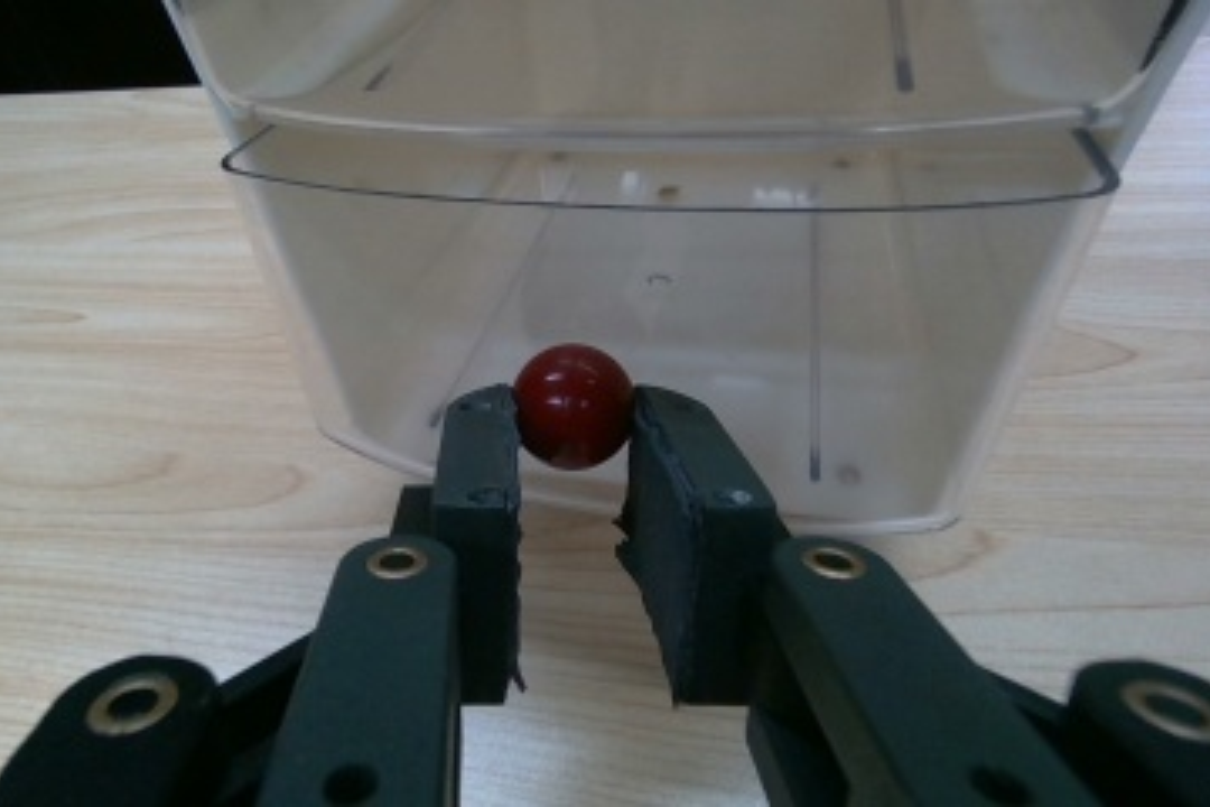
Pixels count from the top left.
Prompt: For my lab report, what is the width of the red ball knob?
Response: around 1.6 centimeters

Prompt: For this image, determine the depth of the red ball knob.
Response: around 10.3 centimeters

